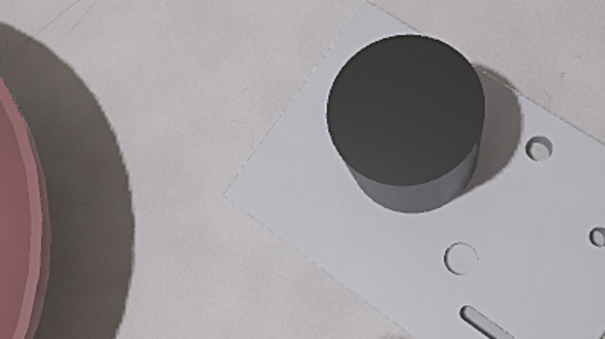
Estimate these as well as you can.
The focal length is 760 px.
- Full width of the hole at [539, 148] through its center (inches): 0.3
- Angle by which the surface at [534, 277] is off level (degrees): 0
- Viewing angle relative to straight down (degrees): 16
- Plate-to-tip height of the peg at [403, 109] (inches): 1.6
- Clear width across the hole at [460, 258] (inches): 0.3
